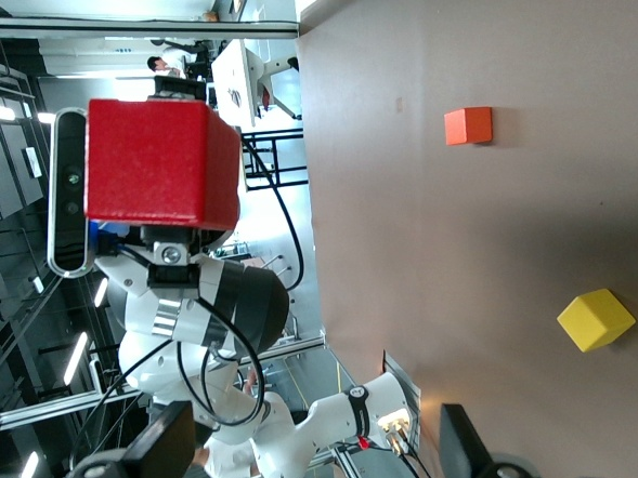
From fingertips to the red block at [163, 157], what's the distance? Tell me briefly. Answer: 12.1 cm in a straight line.
